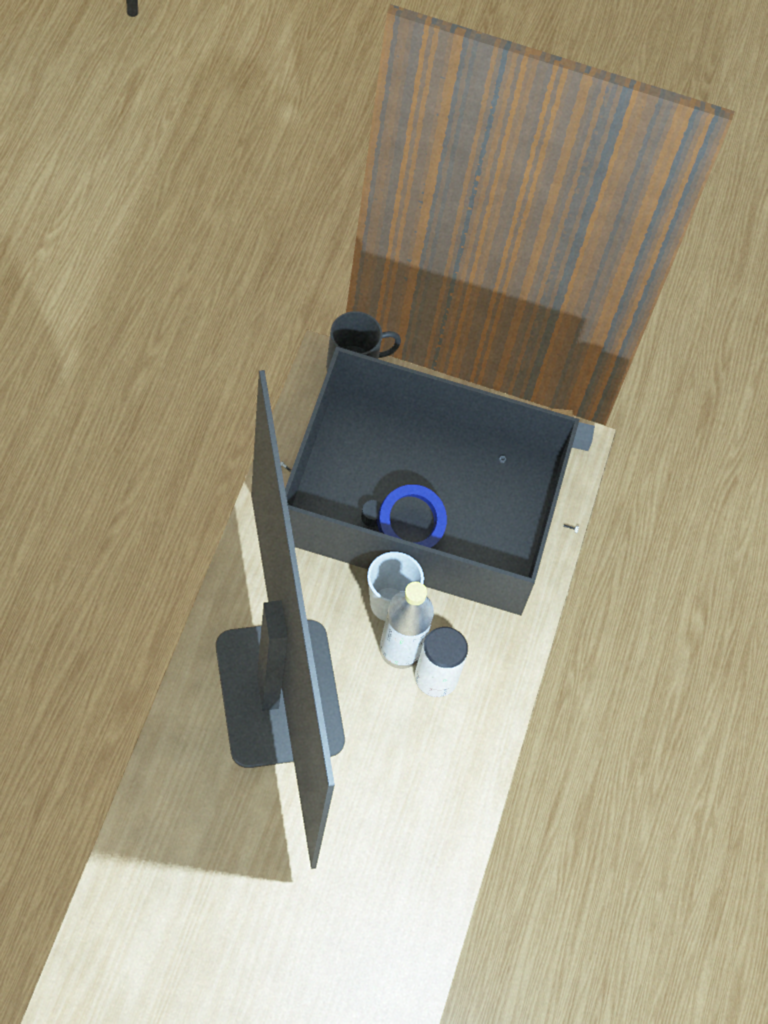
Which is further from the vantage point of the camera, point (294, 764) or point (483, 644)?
point (483, 644)

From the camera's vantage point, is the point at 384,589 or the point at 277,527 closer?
the point at 277,527

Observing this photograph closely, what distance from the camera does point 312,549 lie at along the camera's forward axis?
2722 mm

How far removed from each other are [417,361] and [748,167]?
112.6cm

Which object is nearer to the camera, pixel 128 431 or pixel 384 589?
pixel 384 589

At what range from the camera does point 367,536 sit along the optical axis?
2632 millimetres

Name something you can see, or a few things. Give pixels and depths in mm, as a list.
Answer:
- bottle (406, 626): 2524 mm
- monitor (283, 665): 2448 mm

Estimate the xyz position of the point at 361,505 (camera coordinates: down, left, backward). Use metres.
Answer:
(-0.010, 0.036, -2.775)

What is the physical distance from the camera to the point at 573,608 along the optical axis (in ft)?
11.76

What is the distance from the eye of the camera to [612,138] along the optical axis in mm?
2823

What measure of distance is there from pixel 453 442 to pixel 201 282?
120.6cm

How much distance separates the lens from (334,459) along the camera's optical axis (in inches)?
110.58

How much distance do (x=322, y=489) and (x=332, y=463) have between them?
5.0cm

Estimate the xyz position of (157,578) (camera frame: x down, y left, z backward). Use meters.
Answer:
(0.134, 0.455, -3.526)

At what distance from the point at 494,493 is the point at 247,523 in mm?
399

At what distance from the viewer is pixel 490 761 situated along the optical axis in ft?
8.54

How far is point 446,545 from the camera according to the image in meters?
2.76

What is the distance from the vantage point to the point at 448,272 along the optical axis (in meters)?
3.27
